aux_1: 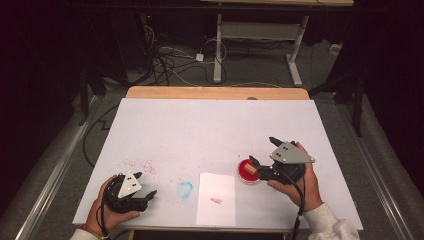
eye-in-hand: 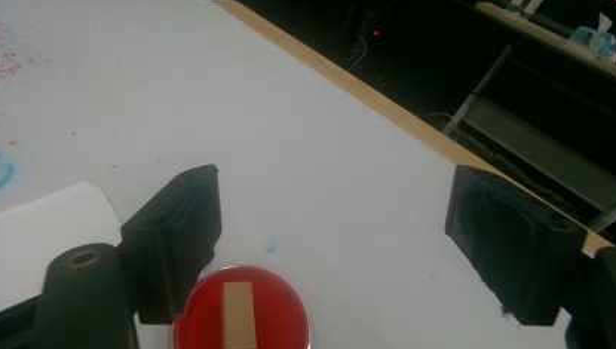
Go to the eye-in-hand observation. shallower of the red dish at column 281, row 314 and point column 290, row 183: the red dish at column 281, row 314
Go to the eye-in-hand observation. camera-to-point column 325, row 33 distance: 191 cm
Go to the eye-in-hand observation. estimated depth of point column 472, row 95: 154 cm
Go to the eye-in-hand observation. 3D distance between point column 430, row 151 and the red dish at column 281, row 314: 30 cm
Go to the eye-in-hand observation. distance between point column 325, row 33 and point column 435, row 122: 82 cm
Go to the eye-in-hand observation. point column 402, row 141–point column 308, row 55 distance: 24 cm
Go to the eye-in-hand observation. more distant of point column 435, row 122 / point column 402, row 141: point column 435, row 122
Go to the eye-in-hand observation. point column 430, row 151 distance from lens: 41 cm
